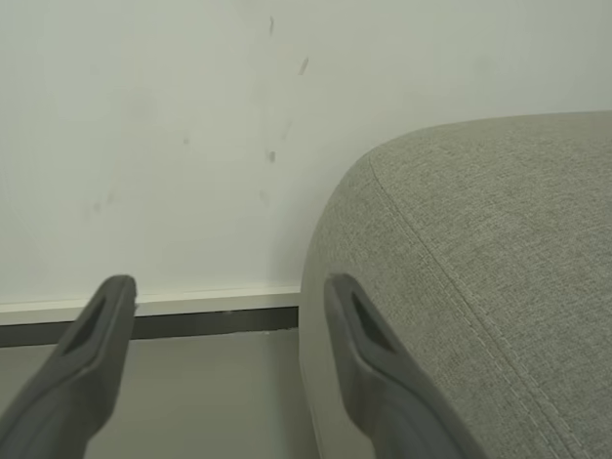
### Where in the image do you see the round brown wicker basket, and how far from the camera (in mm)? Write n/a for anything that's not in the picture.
n/a

### Looking at this photo, would you say pixel (x=467, y=214) is nearer to the camera than pixel (x=148, y=372)? (Y/N)
Y

### Give the pixel coordinates of the pale wall. Write n/a for anything that's not in the picture.
(x=13, y=82)

